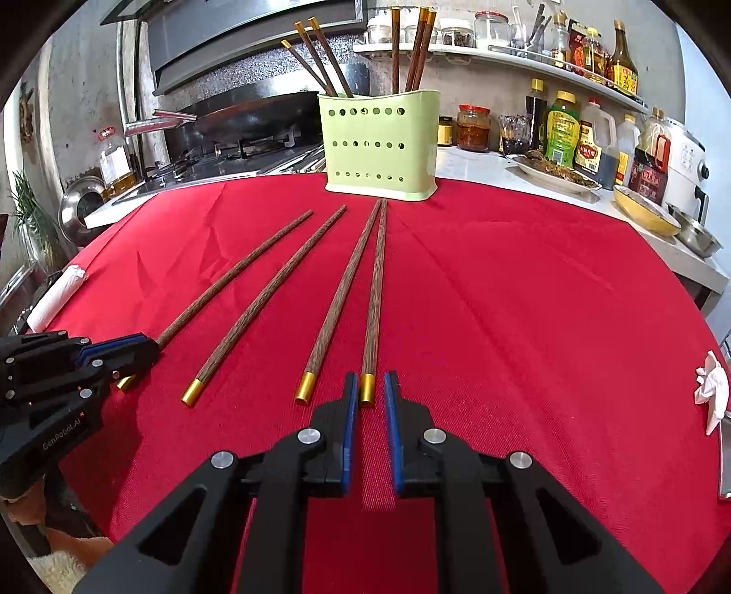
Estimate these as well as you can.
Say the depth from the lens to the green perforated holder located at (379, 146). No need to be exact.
Close to 283 mm.
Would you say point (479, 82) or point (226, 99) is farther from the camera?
Point (226, 99) is the more distant one.
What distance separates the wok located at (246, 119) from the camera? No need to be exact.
I'd estimate 480 mm.
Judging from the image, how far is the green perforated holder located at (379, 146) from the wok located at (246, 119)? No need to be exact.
Somewhere around 426 mm.
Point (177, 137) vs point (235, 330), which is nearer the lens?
Should be point (235, 330).
